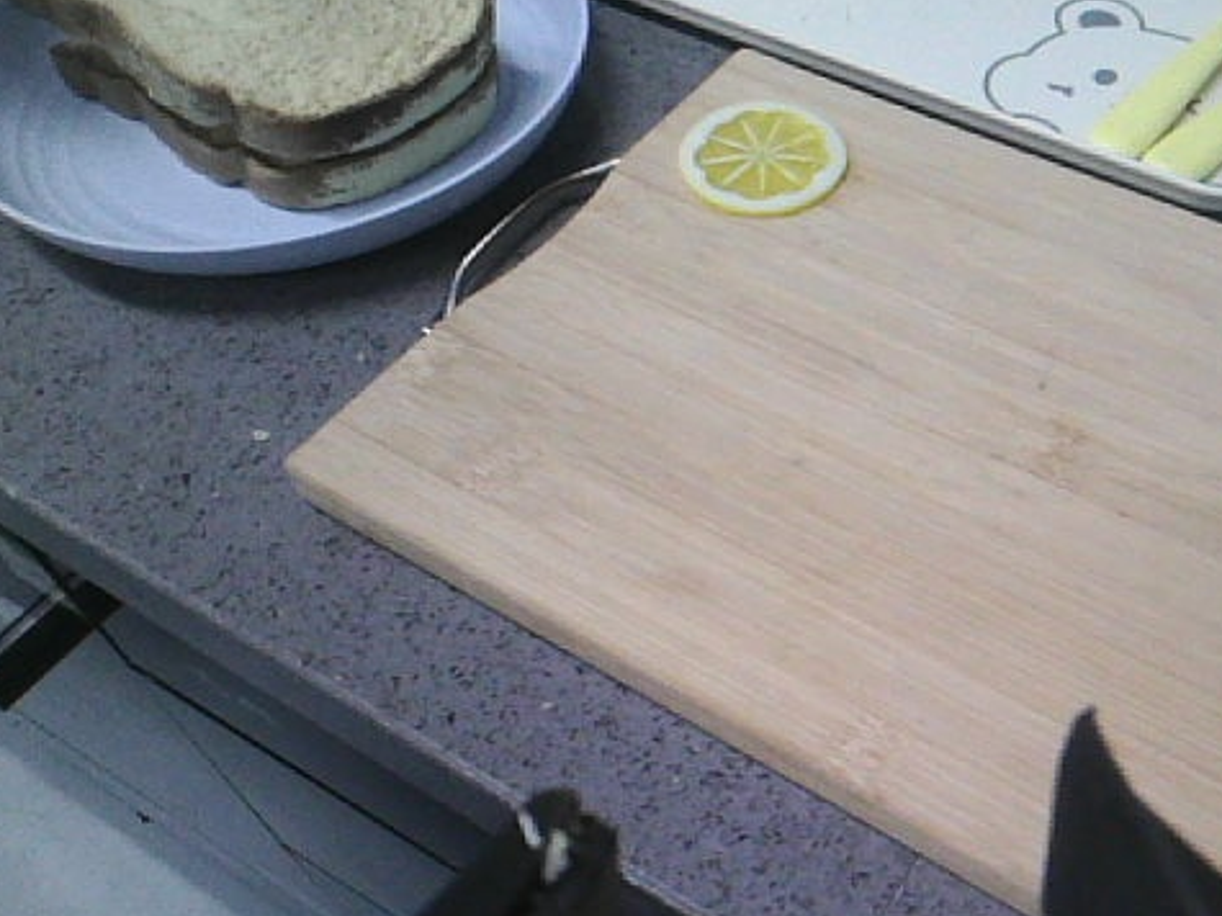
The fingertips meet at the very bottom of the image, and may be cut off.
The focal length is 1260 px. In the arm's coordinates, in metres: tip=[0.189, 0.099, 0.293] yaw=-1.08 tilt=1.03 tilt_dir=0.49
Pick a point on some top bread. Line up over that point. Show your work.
Top bread: pixel (294, 47)
Going straight down, the gripper lands: below the image
Gap right in the image ≈ -0.171 m
Gap up in the image ≈ 0.338 m
Image right, in the arm's axes = (cos(yaw), sin(yaw)) = (cos(-1.08), sin(-1.08)) = (0.471, -0.882)
Image up, in the arm's axes = (-sin(yaw), cos(yaw)) = (0.882, 0.471)
Move = gap right × image right + gap up × image up = -0.171 × (0.471, -0.882) + 0.338 × (0.882, 0.471) = (0.218, 0.310) m
Goal = tip + move = (0.189, 0.099) + (0.218, 0.310) = (0.407, 0.409) m
Length of the move = √(0.218² + 0.310²) = 0.379 m
Lined up already (within 0.02 m)? 0.379 ≥ 0.02, so no
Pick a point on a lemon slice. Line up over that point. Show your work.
Lemon slice: pixel (762, 158)
Going straight down, the gripper lands: below the image
Gap right in the image ≈ -0.018 m
Gap up in the image ≈ 0.321 m
Image right, in the arm's axes = (cos(yaw), sin(yaw)) = (cos(-1.08), sin(-1.08)) = (0.471, -0.882)
Image up, in the arm's axes = (-sin(yaw), cos(yaw)) = (0.882, 0.471)
Move = gap right × image right + gap up × image up = -0.018 × (0.471, -0.882) + 0.321 × (0.882, 0.471) = (0.275, 0.167) m
Goal = tip + move = (0.189, 0.099) + (0.275, 0.167) = (0.464, 0.266) m
Length of the move = √(0.275² + 0.167²) = 0.322 m
Lined up already (within 0.02 m)? 0.322 ≥ 0.02, so no
